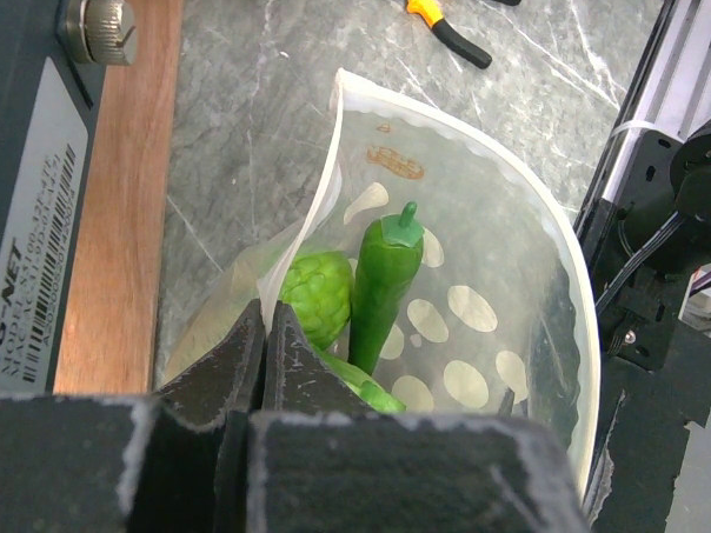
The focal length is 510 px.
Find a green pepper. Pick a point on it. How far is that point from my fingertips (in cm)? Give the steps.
Where the fingertips would meet: pixel (274, 313), depth ≈ 14.9 cm
Green pepper: pixel (391, 250), depth ≈ 24.1 cm
Ahead = object depth - fingertip depth = 24.1 - 14.9 = 9.2 cm
Right of the fingertips ≈ 5.1 cm
Down from the fingertips ≈ -1.9 cm
Straight-line distance = sqrt(ahead^2 + right^2 + down^2) = sqrt(9.2^2 + 5.1^2 + (-1.9)^2) = 10.7 cm
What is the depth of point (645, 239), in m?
0.37
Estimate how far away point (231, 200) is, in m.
0.39
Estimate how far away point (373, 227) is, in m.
0.25
